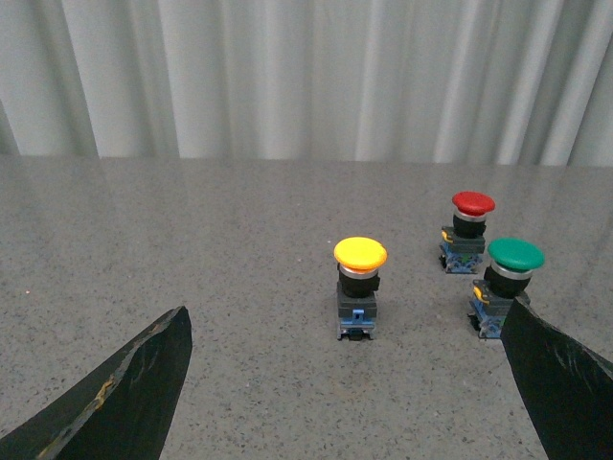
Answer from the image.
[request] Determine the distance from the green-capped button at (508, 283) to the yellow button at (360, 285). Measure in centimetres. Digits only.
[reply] 11
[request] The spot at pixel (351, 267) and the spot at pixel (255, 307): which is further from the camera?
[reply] spot at pixel (255, 307)
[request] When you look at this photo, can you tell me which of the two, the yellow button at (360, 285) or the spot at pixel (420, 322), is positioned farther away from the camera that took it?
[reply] spot at pixel (420, 322)
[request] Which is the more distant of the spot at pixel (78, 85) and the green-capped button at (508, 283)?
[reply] spot at pixel (78, 85)
